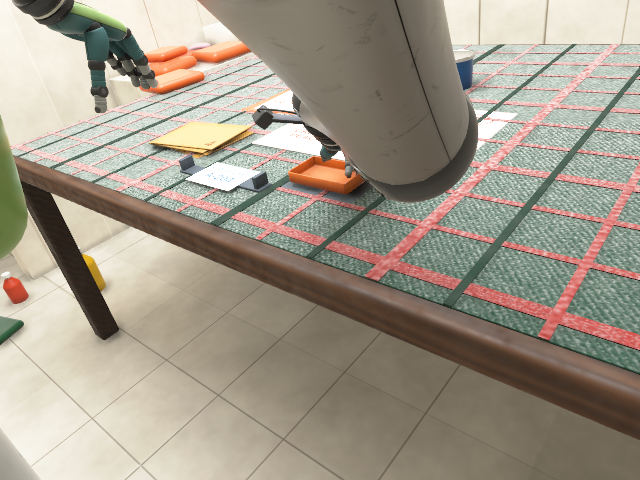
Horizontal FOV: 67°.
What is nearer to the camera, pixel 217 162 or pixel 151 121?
pixel 217 162

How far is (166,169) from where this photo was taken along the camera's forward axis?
3.631 ft

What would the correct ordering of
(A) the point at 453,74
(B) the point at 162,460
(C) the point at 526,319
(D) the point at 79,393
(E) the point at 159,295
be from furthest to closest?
1. (E) the point at 159,295
2. (D) the point at 79,393
3. (B) the point at 162,460
4. (C) the point at 526,319
5. (A) the point at 453,74

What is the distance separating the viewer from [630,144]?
2.803 ft

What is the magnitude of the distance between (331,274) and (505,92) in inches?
31.17

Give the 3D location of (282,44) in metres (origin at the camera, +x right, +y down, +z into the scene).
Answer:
(-0.013, -0.066, 0.163)

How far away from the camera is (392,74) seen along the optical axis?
196 millimetres

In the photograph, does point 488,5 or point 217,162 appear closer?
point 217,162

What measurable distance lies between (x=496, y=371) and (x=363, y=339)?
3.533ft

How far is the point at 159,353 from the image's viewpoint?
1.70 m

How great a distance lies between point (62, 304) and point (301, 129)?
146.1cm

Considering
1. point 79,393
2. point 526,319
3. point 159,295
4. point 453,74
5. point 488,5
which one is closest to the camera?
point 453,74

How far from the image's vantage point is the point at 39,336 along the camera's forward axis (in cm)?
188.5

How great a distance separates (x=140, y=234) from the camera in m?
2.47

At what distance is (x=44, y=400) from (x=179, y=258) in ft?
2.65

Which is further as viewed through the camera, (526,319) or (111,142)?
(111,142)

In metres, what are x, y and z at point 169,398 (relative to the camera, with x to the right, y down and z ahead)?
(-0.469, 0.494, 1.512)

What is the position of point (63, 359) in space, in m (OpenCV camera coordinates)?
(-0.924, 0.431, 1.747)

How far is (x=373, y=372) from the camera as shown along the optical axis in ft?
4.83

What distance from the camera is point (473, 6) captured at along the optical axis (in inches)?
88.95

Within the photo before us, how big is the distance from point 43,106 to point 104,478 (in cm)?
158.8

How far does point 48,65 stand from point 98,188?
136.5cm

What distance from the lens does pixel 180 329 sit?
1.79m
